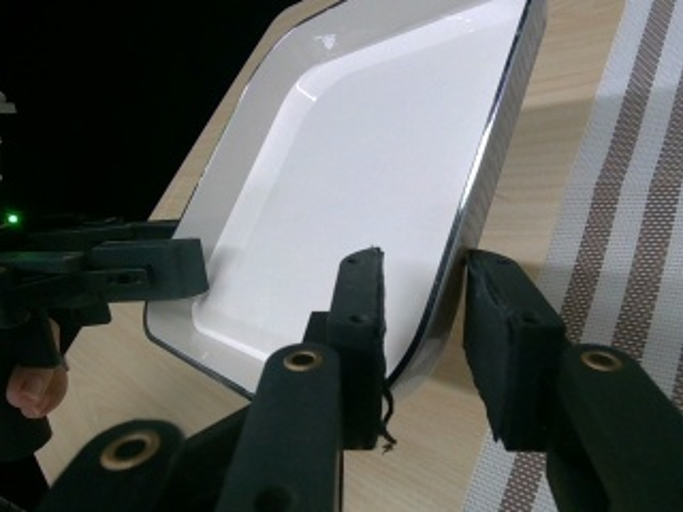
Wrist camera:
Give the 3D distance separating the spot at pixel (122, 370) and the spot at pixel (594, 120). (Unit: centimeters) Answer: 41.5
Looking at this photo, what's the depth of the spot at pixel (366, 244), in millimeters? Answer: 161
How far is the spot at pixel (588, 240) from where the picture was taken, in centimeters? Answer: 19.4
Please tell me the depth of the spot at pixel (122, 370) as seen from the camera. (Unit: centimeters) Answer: 42.7
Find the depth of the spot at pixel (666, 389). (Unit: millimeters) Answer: 149
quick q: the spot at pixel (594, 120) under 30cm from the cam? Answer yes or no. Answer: Yes.
